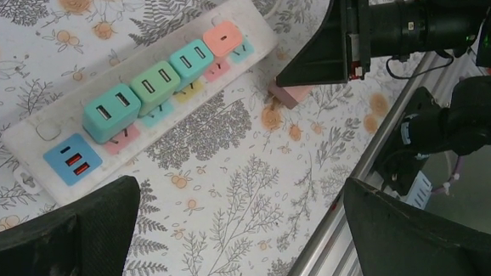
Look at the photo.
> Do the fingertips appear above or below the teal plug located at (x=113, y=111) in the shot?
below
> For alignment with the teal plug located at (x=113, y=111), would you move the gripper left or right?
left
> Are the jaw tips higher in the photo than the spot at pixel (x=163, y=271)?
yes
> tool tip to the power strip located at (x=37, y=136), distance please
8.1 in
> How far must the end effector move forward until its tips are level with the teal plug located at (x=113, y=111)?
3.9 in
